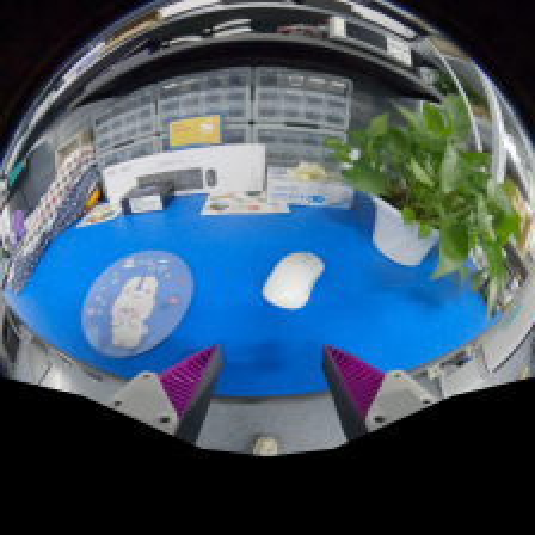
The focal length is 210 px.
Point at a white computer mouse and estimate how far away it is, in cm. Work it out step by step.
Position in the image: (290, 285)
Opposite edges: (275, 270), (311, 288)
Size in pixels = sqrt((311 - 275)^2 + (288 - 270)^2) = 40 px
True size: about 5.6 cm
Distance = focal length * true size / size in pixels = 210 * 5.6 / 40 = 29.4 cm
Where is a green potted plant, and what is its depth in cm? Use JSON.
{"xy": [421, 177], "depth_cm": 19.2}
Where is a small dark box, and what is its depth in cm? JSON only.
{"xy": [151, 197], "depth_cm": 45.3}
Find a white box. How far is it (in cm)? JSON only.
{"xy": [220, 168], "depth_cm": 50.6}
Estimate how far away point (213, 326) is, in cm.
25.2
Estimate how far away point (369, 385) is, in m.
0.088
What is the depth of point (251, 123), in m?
0.481
